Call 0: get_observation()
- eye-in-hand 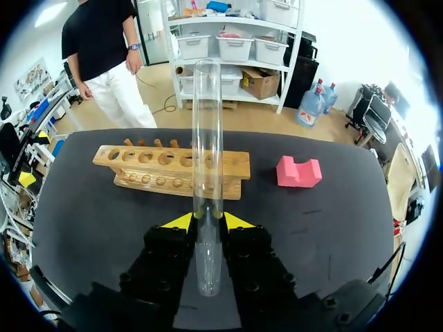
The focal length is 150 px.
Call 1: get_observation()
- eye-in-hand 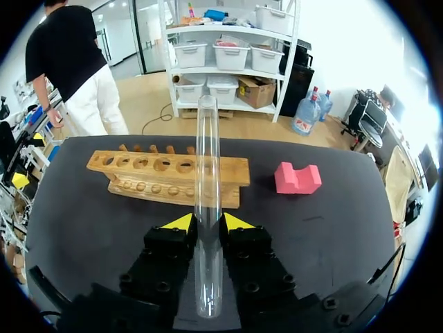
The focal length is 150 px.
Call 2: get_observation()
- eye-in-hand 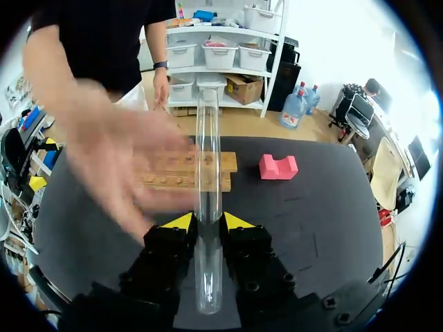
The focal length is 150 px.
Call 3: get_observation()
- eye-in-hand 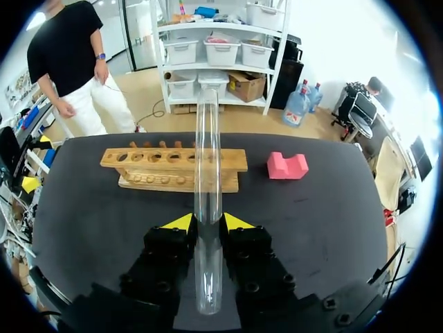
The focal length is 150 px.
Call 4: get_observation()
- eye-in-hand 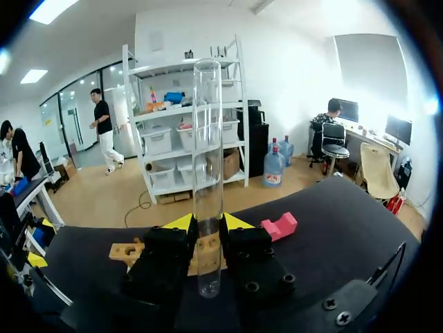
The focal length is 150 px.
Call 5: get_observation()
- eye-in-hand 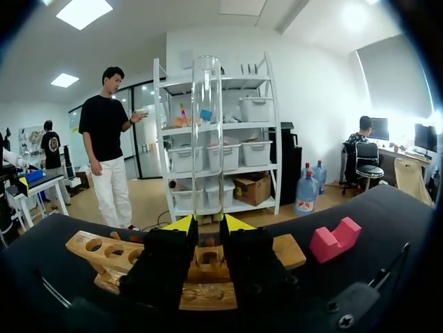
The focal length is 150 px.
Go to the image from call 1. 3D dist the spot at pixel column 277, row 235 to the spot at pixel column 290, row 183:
87 millimeters
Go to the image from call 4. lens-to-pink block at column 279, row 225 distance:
298 millimeters
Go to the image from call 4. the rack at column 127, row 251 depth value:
191 millimeters
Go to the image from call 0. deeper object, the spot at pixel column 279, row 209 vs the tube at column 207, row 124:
The spot at pixel column 279, row 209
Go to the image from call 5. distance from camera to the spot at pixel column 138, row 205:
1948 millimeters
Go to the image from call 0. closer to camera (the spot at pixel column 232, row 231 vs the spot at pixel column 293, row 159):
The spot at pixel column 232, row 231
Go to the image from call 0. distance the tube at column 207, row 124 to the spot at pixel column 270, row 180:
196 millimeters
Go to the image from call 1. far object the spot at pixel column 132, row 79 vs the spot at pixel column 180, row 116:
The spot at pixel column 132, row 79
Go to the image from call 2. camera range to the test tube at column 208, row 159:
106 millimeters
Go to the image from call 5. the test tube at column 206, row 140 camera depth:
102 millimeters
